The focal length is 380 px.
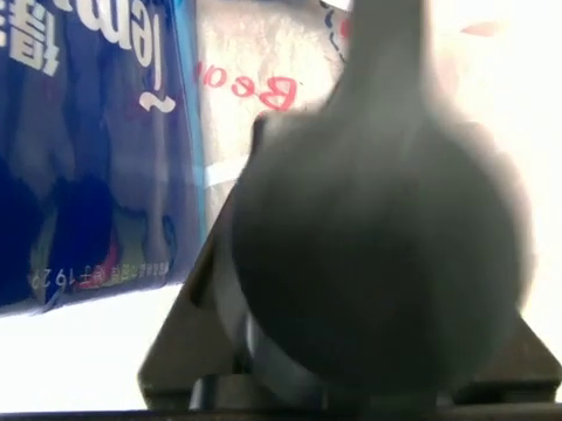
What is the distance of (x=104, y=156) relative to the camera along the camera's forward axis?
0.09 metres

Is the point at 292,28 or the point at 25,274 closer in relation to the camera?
the point at 25,274

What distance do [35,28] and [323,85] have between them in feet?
0.46

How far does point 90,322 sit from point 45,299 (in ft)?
0.40

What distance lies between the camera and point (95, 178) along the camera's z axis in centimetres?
8.5

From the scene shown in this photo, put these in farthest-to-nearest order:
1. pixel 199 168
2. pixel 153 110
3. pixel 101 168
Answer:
pixel 199 168 > pixel 153 110 > pixel 101 168

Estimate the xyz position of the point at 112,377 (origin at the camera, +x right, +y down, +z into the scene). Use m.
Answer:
(-0.078, 0.077, 0.177)

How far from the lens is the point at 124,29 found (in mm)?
102

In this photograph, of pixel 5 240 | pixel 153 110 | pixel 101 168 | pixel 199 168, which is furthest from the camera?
pixel 199 168

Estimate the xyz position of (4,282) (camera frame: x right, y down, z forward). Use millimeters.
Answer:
(-45, 12, 62)

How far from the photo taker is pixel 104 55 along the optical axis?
0.297 feet

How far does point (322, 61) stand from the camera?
0.19 m

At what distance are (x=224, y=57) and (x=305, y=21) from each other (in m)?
0.04

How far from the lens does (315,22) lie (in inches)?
7.50

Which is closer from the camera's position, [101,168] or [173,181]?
[101,168]

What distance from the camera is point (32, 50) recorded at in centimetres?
6.6

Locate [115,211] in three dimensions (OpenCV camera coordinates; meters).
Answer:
(-0.041, 0.000, 0.093)

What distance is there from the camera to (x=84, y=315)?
18.0 cm

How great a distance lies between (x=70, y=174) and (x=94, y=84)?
2.3cm

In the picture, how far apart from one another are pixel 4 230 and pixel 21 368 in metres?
0.16

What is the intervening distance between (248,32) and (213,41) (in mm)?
18

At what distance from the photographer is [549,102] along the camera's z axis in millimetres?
150

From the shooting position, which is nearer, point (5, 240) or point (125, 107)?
point (5, 240)
